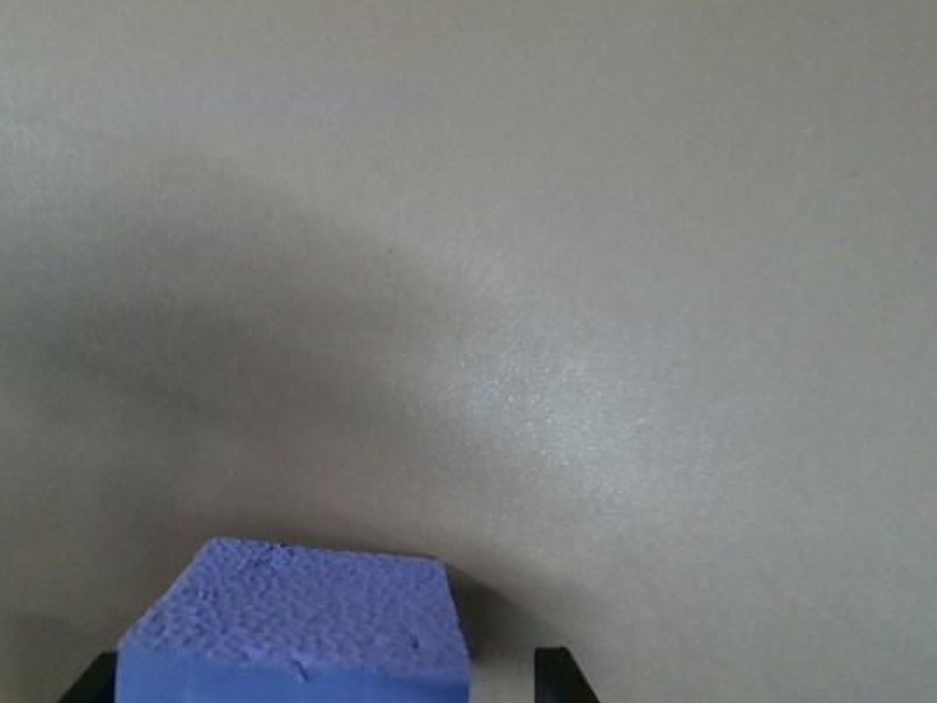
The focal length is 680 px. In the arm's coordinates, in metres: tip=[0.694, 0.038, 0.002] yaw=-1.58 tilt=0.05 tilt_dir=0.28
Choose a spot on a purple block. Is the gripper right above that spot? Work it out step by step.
Purple block: pixel (294, 684)
Where the gripper would land: (337, 658)
Offset right in the picture ≈ -0.002 m
Offset up in the picture ≈ 0.021 m (measured parallel to the ground, though from here the point appears below the landing spot)
Picture right, in the arm's axes = (cos(yaw), sin(yaw)) = (cos(-1.58), sin(-1.58)) = (-0.009, -1.000)
Picture up, in the arm's axes = (-sin(yaw), cos(yaw)) = (1.000, -0.009)
Move = offset right × picture right + offset up × picture up = -0.002 × (-0.009, -1.000) + 0.021 × (1.000, -0.009) = (0.021, 0.002) m
Goal = tip + move = (0.694, 0.038) + (0.021, 0.002) = (0.715, 0.040) m
Distance to move = √(0.021² + 0.002²) = 0.021 m
Lined up (within 0.02 m)? 0.021 ≥ 0.02, so no
